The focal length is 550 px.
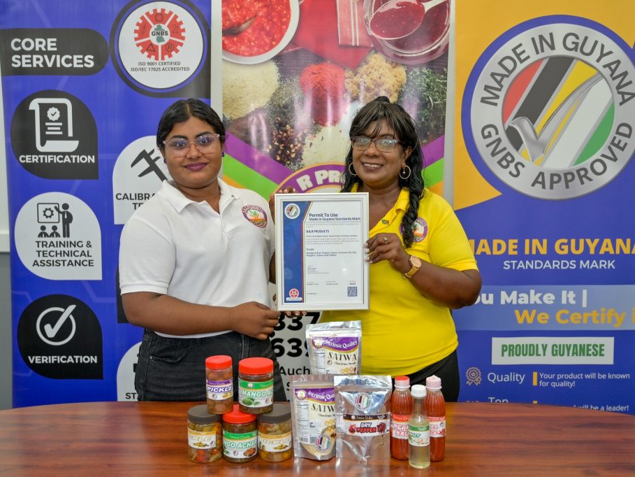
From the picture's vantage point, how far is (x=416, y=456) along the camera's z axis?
1389mm

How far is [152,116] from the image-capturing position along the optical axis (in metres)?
3.07

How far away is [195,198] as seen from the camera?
2.07 meters

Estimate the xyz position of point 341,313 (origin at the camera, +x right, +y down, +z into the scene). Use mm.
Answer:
(91, 289, 2101)

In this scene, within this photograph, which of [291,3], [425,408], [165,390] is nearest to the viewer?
[425,408]

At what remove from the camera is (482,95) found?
3.08 metres

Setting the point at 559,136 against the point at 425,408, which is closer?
the point at 425,408

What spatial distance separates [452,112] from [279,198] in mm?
1632

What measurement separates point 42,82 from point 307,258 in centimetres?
209

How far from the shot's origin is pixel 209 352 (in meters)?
1.94

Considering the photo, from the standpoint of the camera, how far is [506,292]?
318cm

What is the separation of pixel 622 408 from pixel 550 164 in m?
1.48

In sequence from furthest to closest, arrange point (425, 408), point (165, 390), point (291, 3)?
1. point (291, 3)
2. point (165, 390)
3. point (425, 408)

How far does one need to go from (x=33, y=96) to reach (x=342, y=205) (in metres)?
2.13

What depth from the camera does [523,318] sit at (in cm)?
319

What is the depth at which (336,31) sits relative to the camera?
9.93 ft

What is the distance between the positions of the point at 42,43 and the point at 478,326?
2948 millimetres

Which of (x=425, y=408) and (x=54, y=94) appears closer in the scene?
(x=425, y=408)

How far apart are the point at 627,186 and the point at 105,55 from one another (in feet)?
9.89

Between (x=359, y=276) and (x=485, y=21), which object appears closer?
(x=359, y=276)

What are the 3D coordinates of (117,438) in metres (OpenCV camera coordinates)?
(-0.57, 0.57, 1.55)

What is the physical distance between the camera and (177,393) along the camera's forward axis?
1.93 m

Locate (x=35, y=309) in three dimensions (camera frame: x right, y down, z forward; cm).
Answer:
(-164, 41, 314)
